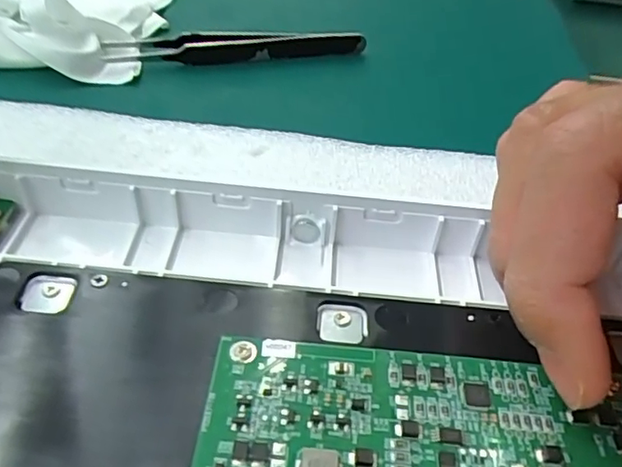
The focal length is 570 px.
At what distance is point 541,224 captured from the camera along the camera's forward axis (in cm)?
10.6

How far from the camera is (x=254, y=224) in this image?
0.518 ft

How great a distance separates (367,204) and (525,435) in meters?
0.067

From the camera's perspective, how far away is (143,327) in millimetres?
129

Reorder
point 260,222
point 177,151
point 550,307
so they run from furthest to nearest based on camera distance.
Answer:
point 177,151, point 260,222, point 550,307

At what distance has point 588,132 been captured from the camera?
103 millimetres

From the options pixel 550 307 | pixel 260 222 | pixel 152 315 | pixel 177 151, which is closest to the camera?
pixel 550 307

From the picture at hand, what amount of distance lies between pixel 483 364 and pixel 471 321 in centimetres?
1.6

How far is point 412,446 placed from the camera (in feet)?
0.355

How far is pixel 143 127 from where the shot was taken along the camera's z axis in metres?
0.199

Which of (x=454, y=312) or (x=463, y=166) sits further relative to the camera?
(x=463, y=166)

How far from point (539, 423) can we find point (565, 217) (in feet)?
0.138

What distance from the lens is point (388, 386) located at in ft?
0.384

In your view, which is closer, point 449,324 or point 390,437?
point 390,437

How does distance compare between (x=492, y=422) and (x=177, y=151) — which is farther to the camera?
(x=177, y=151)

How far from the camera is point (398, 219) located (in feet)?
0.503

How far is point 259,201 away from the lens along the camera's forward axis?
15.3 cm

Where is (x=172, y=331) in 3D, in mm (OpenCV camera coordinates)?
(-31, 22, 129)

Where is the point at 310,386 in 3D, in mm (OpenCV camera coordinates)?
(0, 31, 116)

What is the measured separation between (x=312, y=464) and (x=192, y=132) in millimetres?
130

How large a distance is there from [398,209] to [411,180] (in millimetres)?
40

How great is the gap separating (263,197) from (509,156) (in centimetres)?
6.3

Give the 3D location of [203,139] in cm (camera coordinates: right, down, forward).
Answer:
(-3.7, -3.2, 19.6)
